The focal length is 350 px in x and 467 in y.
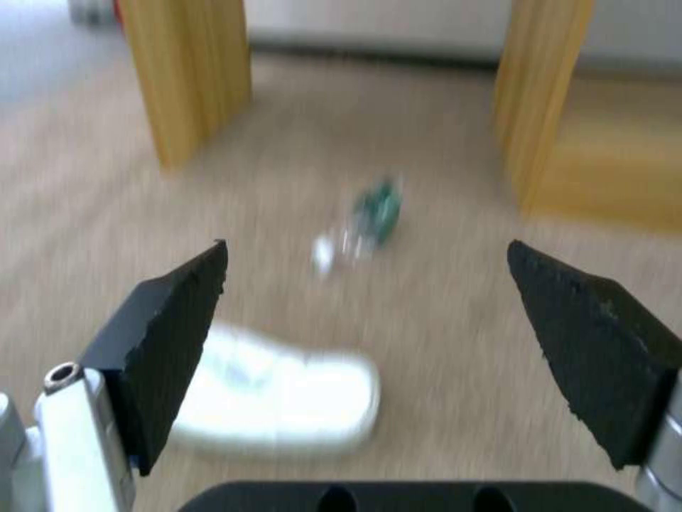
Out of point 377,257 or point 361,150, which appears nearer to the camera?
point 377,257

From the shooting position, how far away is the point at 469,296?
0.40 m

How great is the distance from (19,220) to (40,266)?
0.341 ft

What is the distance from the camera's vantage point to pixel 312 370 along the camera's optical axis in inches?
12.90

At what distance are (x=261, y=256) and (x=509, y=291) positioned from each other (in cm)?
30.3

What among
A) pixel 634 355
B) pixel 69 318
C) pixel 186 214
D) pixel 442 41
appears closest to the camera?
pixel 634 355

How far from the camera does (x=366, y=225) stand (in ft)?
1.56

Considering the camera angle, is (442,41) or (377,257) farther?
(442,41)

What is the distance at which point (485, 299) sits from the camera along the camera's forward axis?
1.311ft

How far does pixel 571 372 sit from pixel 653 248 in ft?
1.63

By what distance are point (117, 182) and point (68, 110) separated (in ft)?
0.86

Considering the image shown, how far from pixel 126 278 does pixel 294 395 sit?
254 mm

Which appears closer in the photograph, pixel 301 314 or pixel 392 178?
pixel 301 314

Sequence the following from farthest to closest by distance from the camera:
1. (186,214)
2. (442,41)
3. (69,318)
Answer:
(442,41) > (186,214) > (69,318)

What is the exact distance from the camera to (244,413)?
308 mm

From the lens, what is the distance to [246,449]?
11.87 inches

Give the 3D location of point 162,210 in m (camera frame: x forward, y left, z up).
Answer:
(0.495, 0.258, 0.048)

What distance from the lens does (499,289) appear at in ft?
1.34

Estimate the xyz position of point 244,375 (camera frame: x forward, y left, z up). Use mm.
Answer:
(322, 91, -84)

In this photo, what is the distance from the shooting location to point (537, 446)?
0.994 ft

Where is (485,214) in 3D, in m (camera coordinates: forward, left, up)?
(0.491, -0.204, 0.043)

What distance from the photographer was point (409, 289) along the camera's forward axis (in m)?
0.41

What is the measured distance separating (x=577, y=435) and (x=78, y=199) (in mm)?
659
